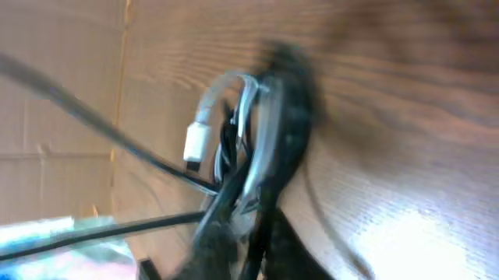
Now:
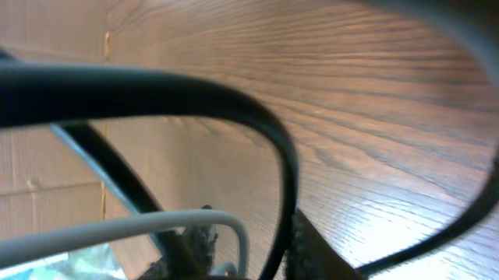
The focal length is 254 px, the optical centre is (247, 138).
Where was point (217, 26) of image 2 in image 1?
out of view
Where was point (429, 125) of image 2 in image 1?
out of view
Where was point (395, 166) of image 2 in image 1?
[489, 125]
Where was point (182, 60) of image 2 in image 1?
[213, 21]
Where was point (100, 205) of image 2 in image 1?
[108, 178]
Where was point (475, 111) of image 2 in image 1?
out of view
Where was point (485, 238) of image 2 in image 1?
out of view
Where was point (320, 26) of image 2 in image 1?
out of view
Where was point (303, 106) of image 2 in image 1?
[364, 62]
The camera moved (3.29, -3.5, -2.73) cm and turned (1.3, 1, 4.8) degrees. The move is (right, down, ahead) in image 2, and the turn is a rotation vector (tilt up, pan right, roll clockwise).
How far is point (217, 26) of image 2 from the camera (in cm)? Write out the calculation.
Match in image 1: out of view, so can't triangulate
Estimated depth ≈ 33.1 cm
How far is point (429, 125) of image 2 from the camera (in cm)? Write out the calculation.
Match in image 1: out of view, so can't triangulate
Estimated depth ≈ 15.9 cm
